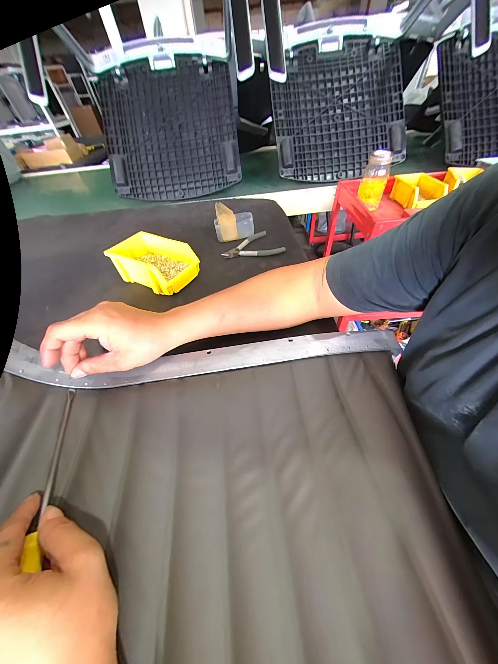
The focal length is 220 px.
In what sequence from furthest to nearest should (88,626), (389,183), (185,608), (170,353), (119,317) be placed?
(389,183) → (170,353) → (119,317) → (185,608) → (88,626)

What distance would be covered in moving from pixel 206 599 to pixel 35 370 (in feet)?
0.933

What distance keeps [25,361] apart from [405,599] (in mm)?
409

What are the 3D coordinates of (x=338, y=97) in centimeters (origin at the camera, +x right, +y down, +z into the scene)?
(37.0, -96.8, 91.9)

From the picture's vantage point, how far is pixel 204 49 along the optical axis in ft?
2.825

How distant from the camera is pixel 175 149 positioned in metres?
0.896

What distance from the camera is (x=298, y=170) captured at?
0.915 meters

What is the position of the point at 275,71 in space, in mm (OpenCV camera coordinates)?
(75, -745, 637)

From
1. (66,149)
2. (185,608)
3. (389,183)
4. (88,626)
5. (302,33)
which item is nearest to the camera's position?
(88,626)

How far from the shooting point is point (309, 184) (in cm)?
92.7

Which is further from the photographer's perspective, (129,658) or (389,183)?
(389,183)

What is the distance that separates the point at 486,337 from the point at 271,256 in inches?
15.90

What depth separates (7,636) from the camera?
0.382ft

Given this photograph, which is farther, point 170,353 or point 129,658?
point 170,353

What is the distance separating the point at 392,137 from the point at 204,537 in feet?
4.447

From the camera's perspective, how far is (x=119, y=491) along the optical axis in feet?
0.708

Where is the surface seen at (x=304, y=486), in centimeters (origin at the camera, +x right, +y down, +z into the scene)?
(5.3, 14.7, 21.2)

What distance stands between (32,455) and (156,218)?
2.309 feet

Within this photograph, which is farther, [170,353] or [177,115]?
[177,115]

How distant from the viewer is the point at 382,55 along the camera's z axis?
89.9 cm

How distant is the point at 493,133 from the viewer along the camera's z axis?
87.5cm

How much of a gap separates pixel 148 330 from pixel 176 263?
0.842ft

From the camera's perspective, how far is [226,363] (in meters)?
0.299
